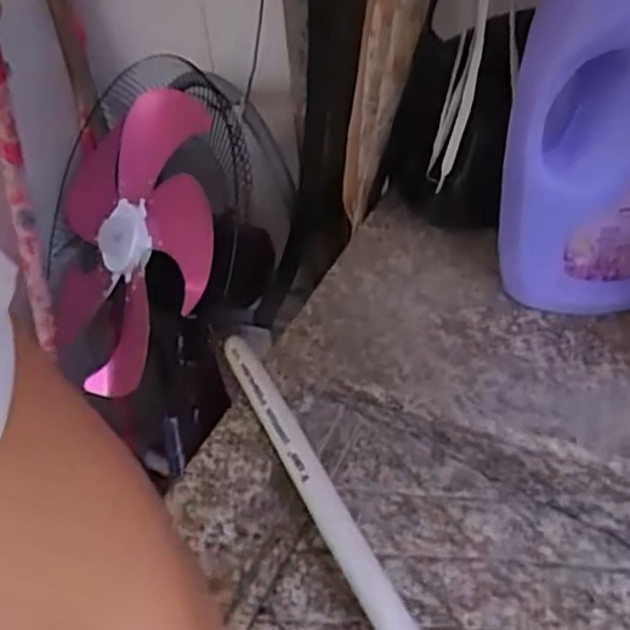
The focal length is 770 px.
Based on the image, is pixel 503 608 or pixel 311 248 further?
pixel 311 248

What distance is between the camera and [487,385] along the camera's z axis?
501 millimetres

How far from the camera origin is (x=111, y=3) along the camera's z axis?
3.244 ft

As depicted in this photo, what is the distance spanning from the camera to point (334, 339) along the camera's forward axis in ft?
1.769

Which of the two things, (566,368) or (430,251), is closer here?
(566,368)

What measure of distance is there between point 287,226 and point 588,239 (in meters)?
0.445

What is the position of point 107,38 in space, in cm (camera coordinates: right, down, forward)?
(-28.7, -38.2, 103.3)

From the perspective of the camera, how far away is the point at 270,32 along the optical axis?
2.802 feet

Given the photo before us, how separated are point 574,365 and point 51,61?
0.770 m

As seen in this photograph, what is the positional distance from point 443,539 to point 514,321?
15.8 cm

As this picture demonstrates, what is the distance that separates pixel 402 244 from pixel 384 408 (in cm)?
16.0

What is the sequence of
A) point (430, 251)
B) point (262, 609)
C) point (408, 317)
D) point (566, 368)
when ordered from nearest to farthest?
point (262, 609) → point (566, 368) → point (408, 317) → point (430, 251)

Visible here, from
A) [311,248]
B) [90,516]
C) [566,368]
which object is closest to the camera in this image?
[90,516]

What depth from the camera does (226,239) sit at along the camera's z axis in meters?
0.910

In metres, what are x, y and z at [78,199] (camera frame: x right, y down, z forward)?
(-0.317, -0.155, 1.013)

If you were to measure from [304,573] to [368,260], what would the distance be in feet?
0.821

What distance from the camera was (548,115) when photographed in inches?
18.25

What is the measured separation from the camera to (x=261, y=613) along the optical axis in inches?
16.91

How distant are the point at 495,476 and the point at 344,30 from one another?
1.829 feet

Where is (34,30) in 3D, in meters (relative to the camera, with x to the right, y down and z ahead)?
(-0.361, -0.366, 0.959)

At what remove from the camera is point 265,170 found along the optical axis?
0.828 m

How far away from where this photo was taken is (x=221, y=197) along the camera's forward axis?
0.792 metres

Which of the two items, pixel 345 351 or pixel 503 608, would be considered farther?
pixel 345 351
